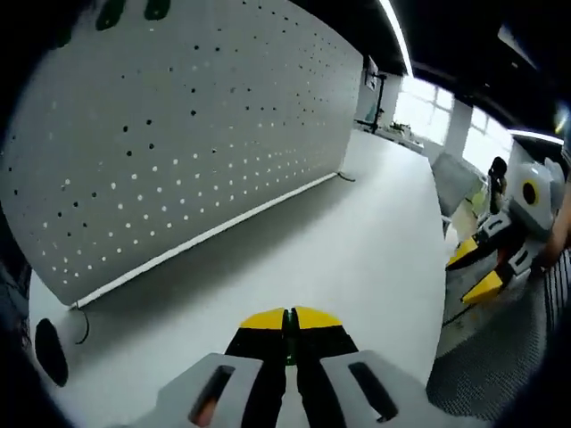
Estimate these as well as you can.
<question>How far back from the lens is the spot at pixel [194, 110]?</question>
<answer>~6.4 inches.</answer>
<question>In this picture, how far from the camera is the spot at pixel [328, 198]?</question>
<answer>~16.3 inches.</answer>
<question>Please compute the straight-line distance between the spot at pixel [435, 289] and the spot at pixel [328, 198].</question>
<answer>~11.6 inches.</answer>
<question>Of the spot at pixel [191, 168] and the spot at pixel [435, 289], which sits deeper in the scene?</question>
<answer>The spot at pixel [435, 289].</answer>
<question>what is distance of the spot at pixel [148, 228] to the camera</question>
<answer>~7.2 inches.</answer>
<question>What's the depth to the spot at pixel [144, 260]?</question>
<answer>~7.6 inches.</answer>
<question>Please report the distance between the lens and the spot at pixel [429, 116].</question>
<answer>~131.2 inches.</answer>
